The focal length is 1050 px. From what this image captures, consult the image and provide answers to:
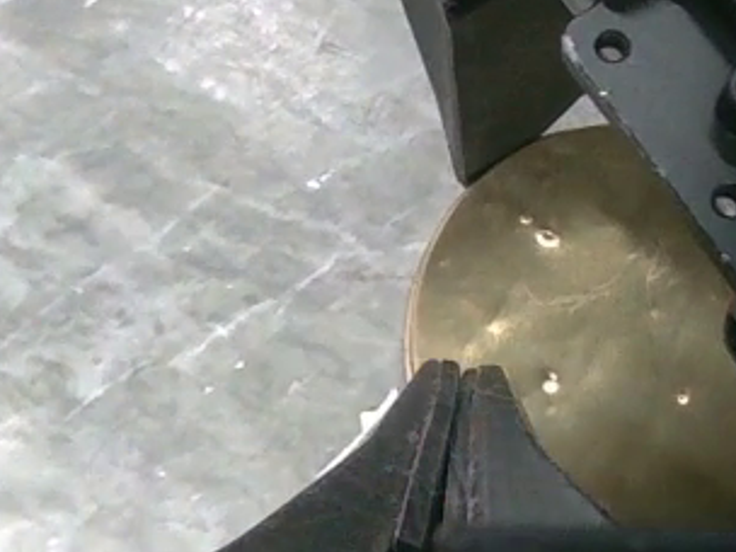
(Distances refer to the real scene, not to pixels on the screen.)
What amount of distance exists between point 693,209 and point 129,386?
0.567 feet

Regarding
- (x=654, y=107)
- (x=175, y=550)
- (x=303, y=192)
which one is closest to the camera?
(x=654, y=107)

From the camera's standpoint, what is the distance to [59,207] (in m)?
0.261

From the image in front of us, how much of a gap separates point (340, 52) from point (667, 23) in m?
0.175

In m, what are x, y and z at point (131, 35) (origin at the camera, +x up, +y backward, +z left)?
(0.061, -0.275, 0.059)

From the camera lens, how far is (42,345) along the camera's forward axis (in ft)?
0.824

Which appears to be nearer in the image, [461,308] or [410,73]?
[461,308]

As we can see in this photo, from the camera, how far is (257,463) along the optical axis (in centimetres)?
24.4

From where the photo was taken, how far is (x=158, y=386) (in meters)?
0.249

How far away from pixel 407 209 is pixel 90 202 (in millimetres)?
76

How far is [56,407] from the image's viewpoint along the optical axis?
0.247 meters

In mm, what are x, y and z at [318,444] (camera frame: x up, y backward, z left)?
(-38, -245, 11)

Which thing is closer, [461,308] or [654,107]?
[654,107]

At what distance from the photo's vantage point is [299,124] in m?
0.269

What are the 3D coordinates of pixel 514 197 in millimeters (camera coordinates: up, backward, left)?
(15, -192, -27)

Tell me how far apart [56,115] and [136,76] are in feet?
0.070

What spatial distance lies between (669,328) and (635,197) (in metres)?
0.025

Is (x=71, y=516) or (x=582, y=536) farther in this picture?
(x=71, y=516)

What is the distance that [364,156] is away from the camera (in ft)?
0.874

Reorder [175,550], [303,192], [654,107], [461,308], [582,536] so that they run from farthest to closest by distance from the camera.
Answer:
[303,192] > [175,550] > [461,308] > [654,107] > [582,536]

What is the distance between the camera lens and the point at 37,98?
269 mm

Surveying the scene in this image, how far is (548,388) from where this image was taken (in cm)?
18.2

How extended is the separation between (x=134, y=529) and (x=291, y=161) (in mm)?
94
